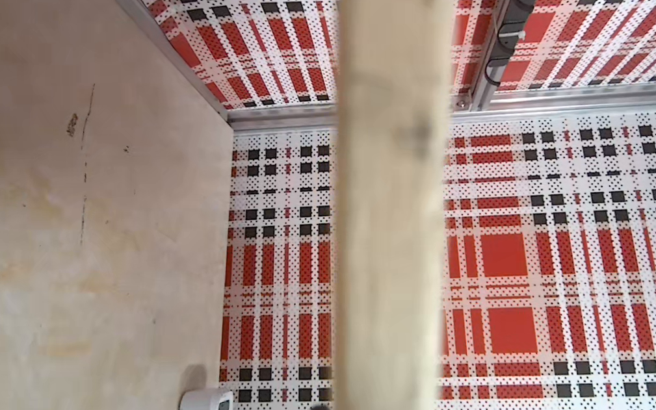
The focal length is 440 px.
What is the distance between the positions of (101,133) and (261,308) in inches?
16.57

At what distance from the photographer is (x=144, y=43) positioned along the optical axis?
0.53 metres

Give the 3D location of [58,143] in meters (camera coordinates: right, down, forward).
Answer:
(-0.231, -0.051, 0.392)

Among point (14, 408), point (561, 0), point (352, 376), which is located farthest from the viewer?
point (561, 0)

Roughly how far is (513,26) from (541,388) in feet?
1.68

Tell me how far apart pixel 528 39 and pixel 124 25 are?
20.69 inches

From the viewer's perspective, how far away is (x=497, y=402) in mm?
686

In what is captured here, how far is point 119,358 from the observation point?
475mm

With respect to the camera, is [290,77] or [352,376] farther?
[290,77]

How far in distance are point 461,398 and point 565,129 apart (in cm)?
47.1

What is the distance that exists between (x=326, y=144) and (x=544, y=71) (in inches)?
15.55

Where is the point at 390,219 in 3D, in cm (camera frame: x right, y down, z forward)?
(0.8, 0.2, 5.3)

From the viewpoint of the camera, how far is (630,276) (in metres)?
0.69

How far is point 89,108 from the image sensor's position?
432 mm

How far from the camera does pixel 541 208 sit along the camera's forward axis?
738 millimetres

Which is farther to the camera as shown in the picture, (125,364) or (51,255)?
(125,364)

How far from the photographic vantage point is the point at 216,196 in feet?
2.38

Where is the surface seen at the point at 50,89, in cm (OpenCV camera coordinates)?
(-23.4, -9.3, 38.4)

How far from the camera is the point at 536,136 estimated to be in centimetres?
76.6

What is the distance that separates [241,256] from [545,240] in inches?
20.83

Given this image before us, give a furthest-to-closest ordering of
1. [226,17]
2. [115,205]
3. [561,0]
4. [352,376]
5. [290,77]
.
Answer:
[290,77] → [226,17] → [561,0] → [115,205] → [352,376]

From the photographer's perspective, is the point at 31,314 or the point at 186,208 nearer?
the point at 31,314

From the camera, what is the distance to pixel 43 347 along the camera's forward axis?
37.6cm
